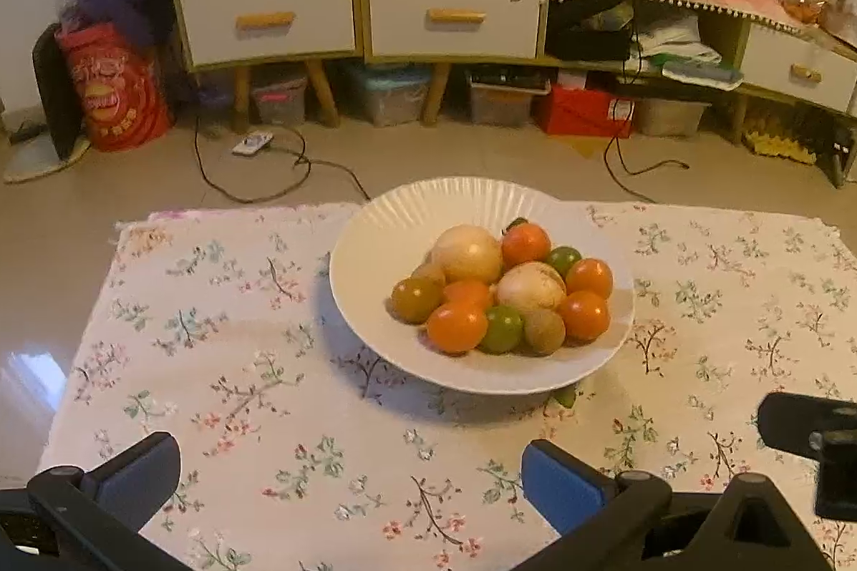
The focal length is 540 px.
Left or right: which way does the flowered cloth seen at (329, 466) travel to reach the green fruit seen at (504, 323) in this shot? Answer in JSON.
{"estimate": "right"}
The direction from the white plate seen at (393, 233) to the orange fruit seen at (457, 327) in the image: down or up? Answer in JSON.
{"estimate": "down"}
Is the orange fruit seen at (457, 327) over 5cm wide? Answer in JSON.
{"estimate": false}
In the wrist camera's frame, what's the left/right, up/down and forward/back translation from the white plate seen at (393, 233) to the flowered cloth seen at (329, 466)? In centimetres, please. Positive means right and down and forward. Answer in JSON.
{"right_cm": -4.4, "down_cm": 14.9, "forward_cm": -9.0}
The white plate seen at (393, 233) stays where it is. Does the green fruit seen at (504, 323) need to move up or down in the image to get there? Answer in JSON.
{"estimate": "up"}
